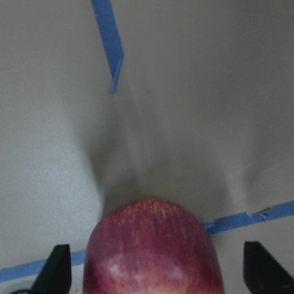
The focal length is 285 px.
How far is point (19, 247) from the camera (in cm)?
19.0
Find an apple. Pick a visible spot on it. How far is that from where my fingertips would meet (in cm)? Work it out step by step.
Where the fingertips would meet: at (155, 250), depth ≈ 16.0 cm
Apple: at (152, 251), depth ≈ 12.7 cm
Ahead = object depth − fingertip depth = 12.7 − 16.0 = -3.3 cm
Right of the fingertips ≈ -0.4 cm
Down from the fingertips ≈ -1.2 cm
Distance = √(ahead² + right² + down²) = √((-3.3)² + (-0.4)² + (-1.2)²) = 3.5 cm
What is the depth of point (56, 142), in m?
0.171
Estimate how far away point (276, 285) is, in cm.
11.2
